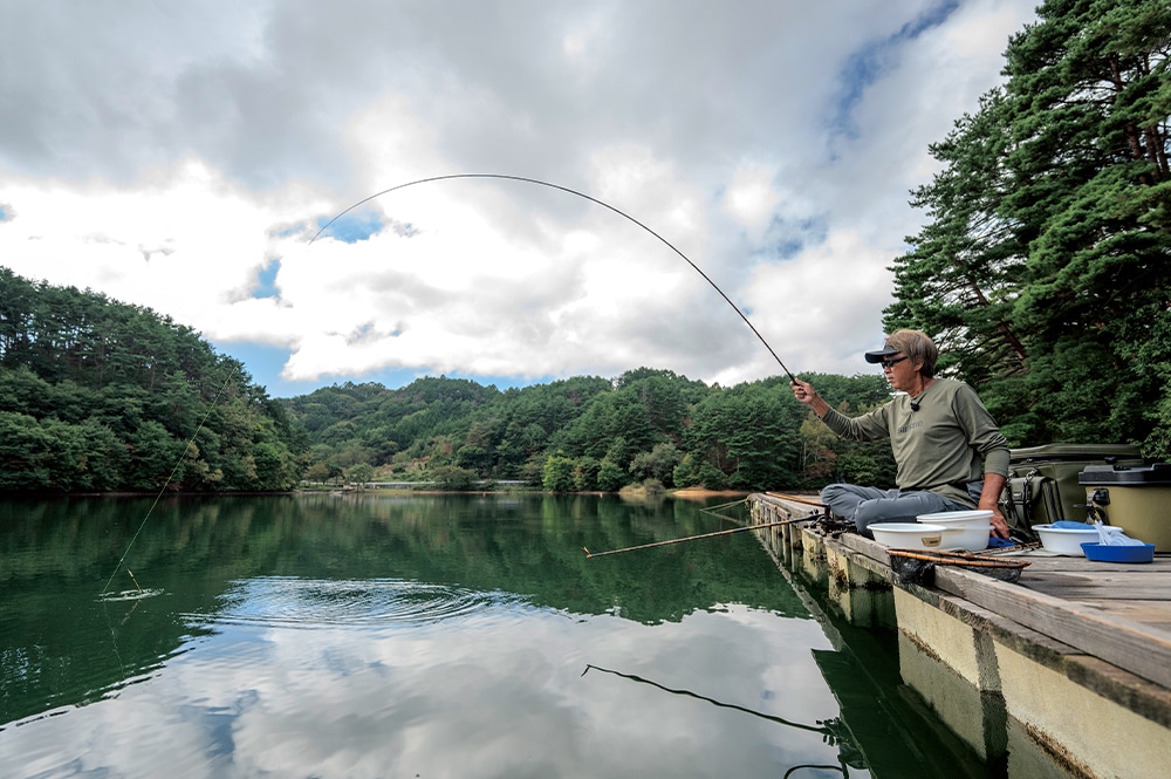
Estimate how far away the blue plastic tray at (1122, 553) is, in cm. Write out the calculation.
Edges: (1083, 553), (1154, 554)
True span ≈ 38.9 cm
Span in pixels = √((1154 - 1083)² + (554 - 553)²) = 71 px
Focal length ≈ 570 px
Distance from the camera = focal length × true span / span in pixels = 570 × 38.9 / 71 = 312.3 cm
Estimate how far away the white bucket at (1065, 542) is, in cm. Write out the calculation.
Edges: (1039, 540), (1099, 539)
True span ≈ 36.1 cm
Span in pixels = √((1099 - 1039)² + (540 - 539)²) = 60 px
Distance from the camera = focal length × true span / span in pixels = 570 × 36.1 / 60 = 342.9 cm
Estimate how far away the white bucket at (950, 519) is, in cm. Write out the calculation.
Edges: (916, 518), (991, 518)
True span ≈ 38.6 cm
Span in pixels = 991 - 916 = 75 px
Distance from the camera = focal length × true span / span in pixels = 570 × 38.6 / 75 = 293.4 cm
